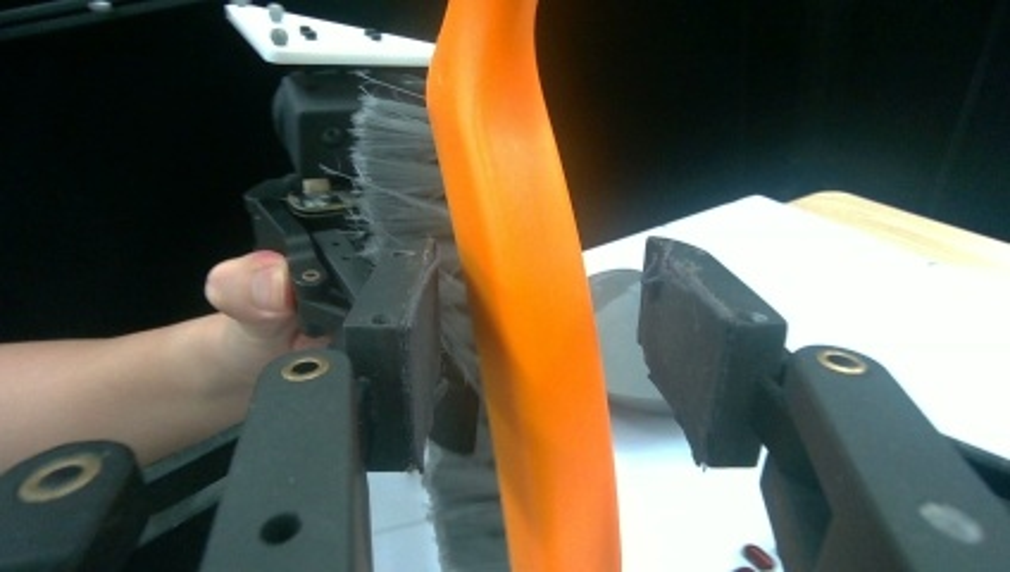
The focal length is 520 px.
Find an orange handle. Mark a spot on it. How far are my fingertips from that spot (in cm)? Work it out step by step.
Where the fingertips would meet: pixel (545, 315), depth: about 11.2 cm
Orange handle: pixel (525, 296), depth: about 9.2 cm
Forward = object depth - fingertip depth = 9.2 - 11.2 = -2.0 cm
Right of the fingertips: about -0.5 cm
Down from the fingertips: about -0.5 cm
Distance = sqrt(forward^2 + right^2 + down^2) = sqrt((-2.0)^2 + (-0.5)^2 + (-0.5)^2) = 2.1 cm
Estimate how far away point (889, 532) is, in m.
0.043
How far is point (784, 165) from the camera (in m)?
1.411
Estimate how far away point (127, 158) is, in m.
0.891
